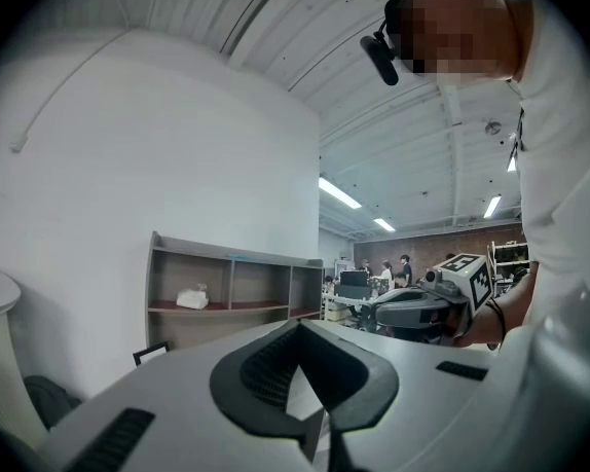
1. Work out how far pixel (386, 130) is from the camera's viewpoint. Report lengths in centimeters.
148.8cm.
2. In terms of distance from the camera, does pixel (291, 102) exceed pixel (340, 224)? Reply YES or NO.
NO.
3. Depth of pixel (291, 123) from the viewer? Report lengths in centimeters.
115.2cm.
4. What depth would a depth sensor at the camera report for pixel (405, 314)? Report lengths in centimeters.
15.1cm.
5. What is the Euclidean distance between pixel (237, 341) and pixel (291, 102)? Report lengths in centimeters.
173.8cm.
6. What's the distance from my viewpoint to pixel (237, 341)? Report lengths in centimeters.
6.7cm.
